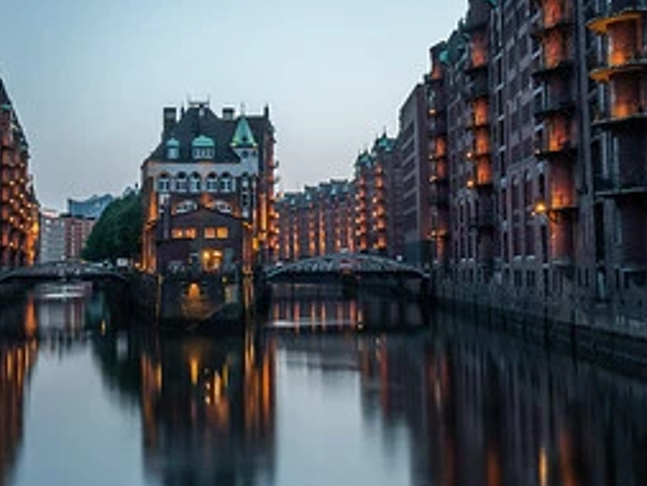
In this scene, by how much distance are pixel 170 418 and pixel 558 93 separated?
111 feet

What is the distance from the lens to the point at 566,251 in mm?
64781

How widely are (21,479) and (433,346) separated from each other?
4213cm

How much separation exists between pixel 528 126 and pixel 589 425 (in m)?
43.0

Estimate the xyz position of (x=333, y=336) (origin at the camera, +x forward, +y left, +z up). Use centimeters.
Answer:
(7941, -64, -628)

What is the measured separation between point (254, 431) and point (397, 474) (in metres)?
8.94

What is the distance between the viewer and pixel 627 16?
51805 mm

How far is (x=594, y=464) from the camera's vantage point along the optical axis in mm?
28826

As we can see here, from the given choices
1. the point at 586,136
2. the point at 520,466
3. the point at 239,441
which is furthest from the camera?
the point at 586,136

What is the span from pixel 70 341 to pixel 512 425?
47821 mm

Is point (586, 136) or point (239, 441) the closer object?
point (239, 441)

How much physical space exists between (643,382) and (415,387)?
350 inches

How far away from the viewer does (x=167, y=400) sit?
45.6 metres

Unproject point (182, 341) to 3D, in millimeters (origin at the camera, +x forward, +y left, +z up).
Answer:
(77201, 9422, -6508)

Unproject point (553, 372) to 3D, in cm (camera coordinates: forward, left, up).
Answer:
(5061, -982, -546)

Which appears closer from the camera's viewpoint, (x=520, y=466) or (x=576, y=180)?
(x=520, y=466)

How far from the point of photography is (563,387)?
148ft

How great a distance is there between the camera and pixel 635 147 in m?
53.2

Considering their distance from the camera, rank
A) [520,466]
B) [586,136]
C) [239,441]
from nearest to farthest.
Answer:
[520,466] < [239,441] < [586,136]

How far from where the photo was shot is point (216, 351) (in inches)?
2701

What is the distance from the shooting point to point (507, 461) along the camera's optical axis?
29871 millimetres

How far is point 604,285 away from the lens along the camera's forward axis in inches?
2301

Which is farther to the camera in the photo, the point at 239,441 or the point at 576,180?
the point at 576,180
